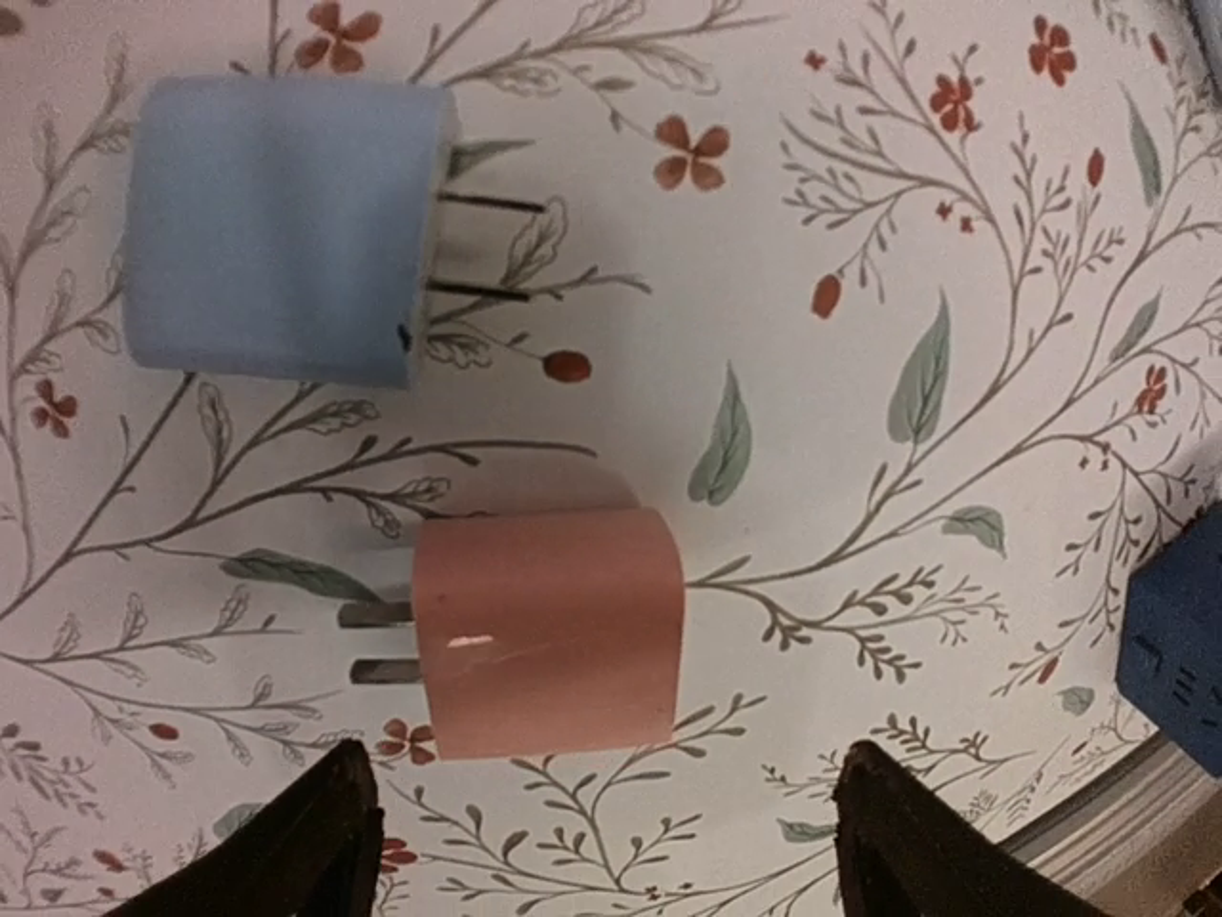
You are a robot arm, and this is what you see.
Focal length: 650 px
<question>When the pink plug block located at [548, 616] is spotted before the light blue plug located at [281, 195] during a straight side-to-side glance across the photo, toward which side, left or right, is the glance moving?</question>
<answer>Left</answer>
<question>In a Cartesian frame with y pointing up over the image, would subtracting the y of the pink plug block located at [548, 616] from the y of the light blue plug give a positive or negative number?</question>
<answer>Positive</answer>
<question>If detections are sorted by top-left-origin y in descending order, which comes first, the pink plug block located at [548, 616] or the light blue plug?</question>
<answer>The pink plug block</answer>
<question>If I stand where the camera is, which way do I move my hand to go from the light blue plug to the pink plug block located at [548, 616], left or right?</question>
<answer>Right</answer>
